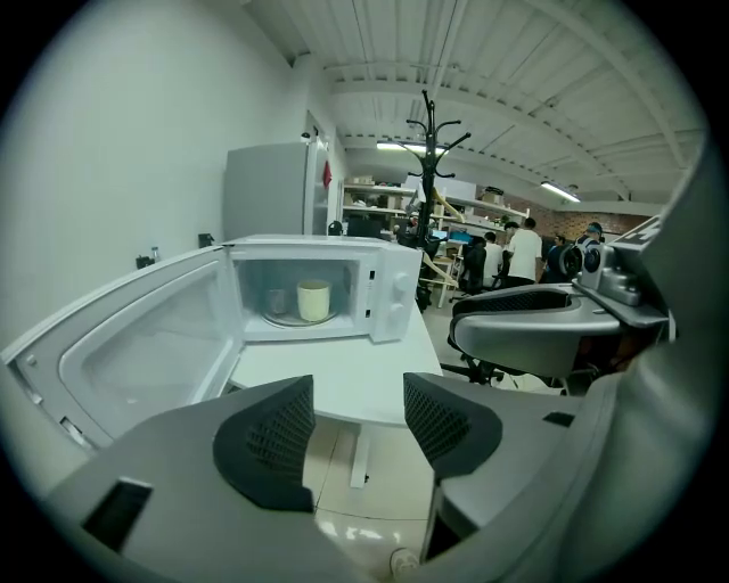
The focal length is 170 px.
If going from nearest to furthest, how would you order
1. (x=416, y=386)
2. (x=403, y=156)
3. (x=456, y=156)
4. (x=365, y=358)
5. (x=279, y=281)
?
1. (x=416, y=386)
2. (x=365, y=358)
3. (x=279, y=281)
4. (x=456, y=156)
5. (x=403, y=156)

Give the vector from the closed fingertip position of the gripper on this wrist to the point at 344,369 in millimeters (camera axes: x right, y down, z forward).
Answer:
(-47, 129, 251)

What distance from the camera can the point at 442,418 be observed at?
0.204 feet

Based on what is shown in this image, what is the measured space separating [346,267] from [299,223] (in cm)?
50.0

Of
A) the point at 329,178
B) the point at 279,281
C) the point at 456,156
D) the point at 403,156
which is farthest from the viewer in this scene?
the point at 403,156

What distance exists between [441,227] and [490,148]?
1931mm

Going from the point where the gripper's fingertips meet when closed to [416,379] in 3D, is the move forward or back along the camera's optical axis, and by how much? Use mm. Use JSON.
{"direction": "back", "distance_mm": 25}

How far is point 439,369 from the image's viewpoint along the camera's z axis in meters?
0.37

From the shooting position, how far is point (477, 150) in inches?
98.79

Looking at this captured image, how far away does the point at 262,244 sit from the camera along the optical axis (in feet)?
1.01

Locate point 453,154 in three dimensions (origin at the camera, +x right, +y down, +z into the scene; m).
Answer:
(1.871, -2.739, 2.731)

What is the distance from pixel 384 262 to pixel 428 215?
1.772 feet

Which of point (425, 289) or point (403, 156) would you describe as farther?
point (403, 156)

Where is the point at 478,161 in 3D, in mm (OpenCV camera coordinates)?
(2447, -2670, 2695)

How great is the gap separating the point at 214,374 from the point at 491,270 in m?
3.20

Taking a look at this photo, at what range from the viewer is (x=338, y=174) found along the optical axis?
295.7cm

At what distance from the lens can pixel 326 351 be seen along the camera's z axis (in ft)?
1.33

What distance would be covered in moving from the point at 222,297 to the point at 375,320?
0.34 meters

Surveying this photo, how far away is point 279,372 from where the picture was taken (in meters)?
0.33

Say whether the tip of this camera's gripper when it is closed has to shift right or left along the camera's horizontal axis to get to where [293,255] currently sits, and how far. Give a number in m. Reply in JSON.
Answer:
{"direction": "left", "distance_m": 0.150}

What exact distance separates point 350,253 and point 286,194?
686mm

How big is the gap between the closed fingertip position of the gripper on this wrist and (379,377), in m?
0.28

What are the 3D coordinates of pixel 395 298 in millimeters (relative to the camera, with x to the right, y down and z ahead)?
(80, 26, 404)

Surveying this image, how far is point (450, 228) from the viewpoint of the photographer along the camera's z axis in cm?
338.4

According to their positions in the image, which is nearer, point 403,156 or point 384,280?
point 384,280

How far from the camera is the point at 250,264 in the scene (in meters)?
0.47
